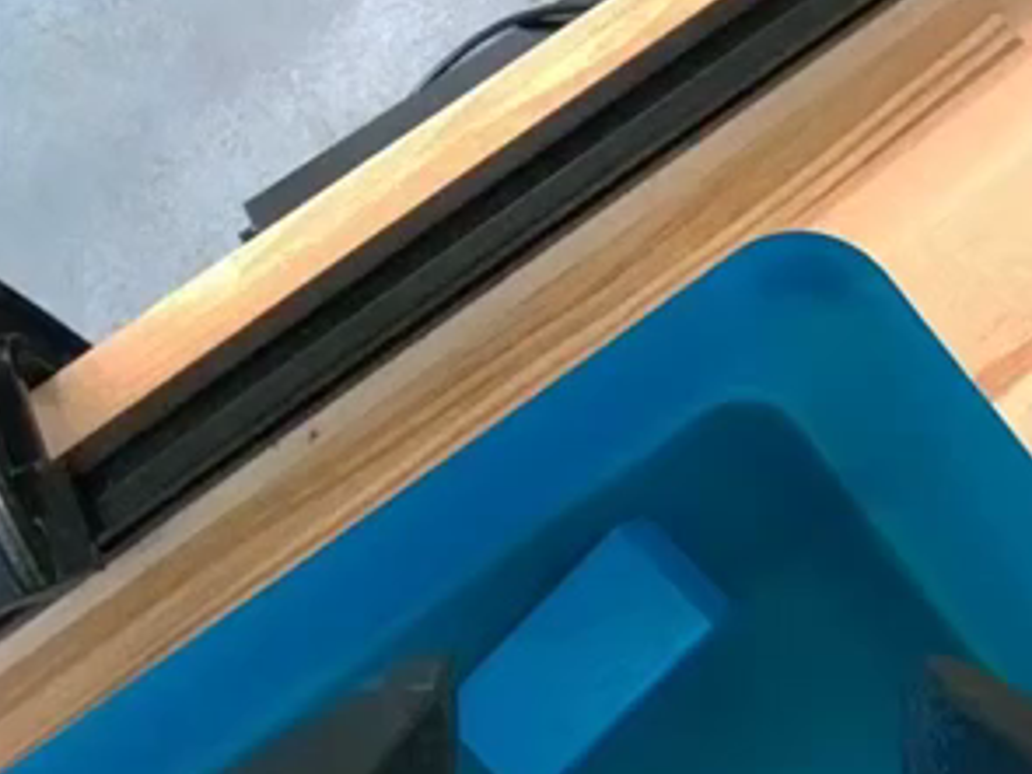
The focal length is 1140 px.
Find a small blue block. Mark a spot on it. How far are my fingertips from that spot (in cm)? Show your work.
Where the fingertips would meet: at (700, 710), depth ~ 11.0 cm
Small blue block: at (624, 621), depth ~ 24.4 cm
Ahead = object depth - fingertip depth = 24.4 - 11.0 = 13.4 cm
Right of the fingertips ~ -0.4 cm
Down from the fingertips ~ 0.5 cm
Total distance = sqrt(ahead**2 + right**2 + down**2) = sqrt(13.4**2 + (-0.4)**2 + 0.5**2) = 13.4 cm
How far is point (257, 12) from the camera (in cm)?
122.9
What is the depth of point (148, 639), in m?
0.264
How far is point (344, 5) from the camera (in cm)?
122.8
